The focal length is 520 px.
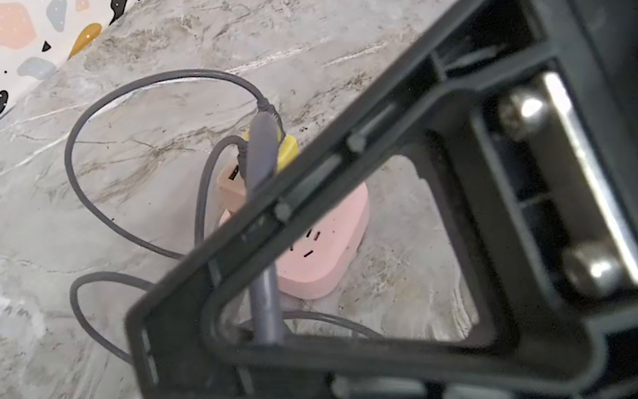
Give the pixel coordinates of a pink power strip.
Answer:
[324, 250]

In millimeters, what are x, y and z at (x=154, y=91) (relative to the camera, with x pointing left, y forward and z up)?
(176, 531, 106)

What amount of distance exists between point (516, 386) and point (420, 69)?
0.043 meters

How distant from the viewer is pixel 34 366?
0.384 metres

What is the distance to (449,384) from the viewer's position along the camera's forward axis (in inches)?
3.12

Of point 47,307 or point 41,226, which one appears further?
point 41,226

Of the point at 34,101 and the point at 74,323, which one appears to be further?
the point at 34,101

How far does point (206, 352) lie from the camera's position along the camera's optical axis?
8.4 centimetres

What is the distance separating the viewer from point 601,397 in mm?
74

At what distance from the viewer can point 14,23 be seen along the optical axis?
54.1 centimetres

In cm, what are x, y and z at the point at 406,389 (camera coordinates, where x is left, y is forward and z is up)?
(-1.2, 8.2, -2.6)

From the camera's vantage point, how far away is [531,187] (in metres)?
0.080

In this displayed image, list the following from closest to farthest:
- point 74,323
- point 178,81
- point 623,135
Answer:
point 623,135, point 74,323, point 178,81

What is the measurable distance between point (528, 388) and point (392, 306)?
0.307 metres

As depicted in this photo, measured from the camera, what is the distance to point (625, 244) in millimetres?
72

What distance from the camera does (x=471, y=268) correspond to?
0.303 ft
